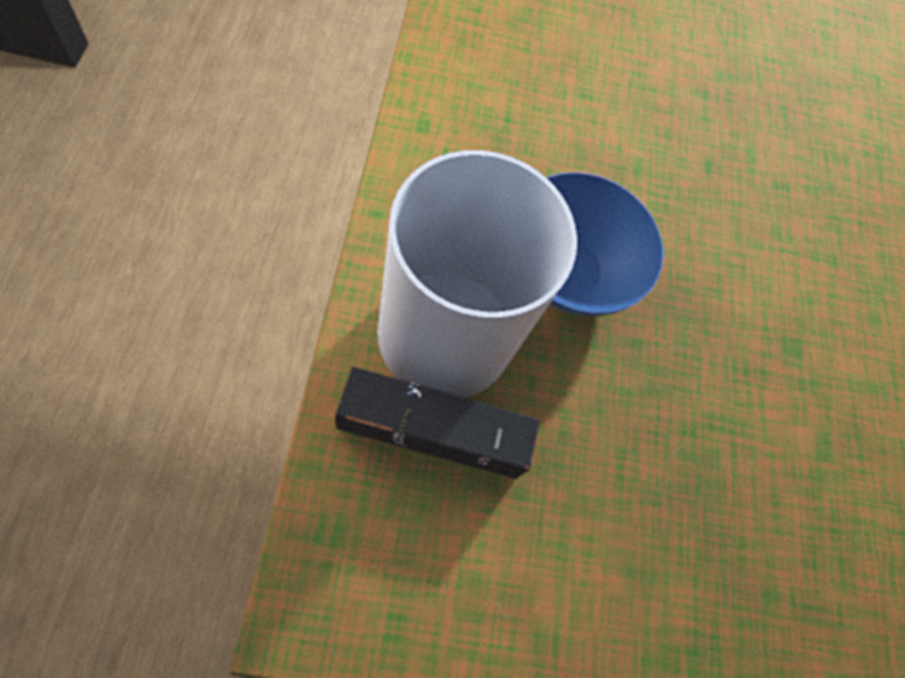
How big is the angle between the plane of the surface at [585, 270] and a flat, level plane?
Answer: 0 deg
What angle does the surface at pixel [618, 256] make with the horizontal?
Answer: 45 deg
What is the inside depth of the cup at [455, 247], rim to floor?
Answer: 6 inches
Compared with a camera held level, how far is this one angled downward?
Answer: 68 deg
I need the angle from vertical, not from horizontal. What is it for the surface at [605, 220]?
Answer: 39 deg
